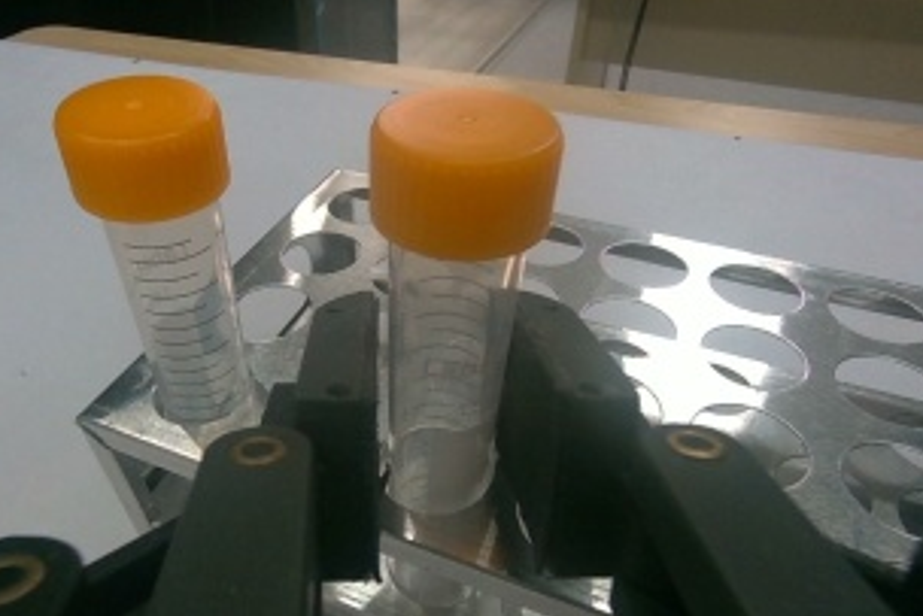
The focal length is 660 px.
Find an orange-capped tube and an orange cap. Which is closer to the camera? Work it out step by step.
Orange-capped tube: pixel (466, 144), depth ~ 5.9 cm
Orange cap: pixel (138, 122), depth ~ 8.1 cm
Compare the depths: 5.9 < 8.1
Closer: orange-capped tube
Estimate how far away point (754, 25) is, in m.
1.252
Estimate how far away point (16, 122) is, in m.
0.396
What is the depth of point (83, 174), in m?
0.082
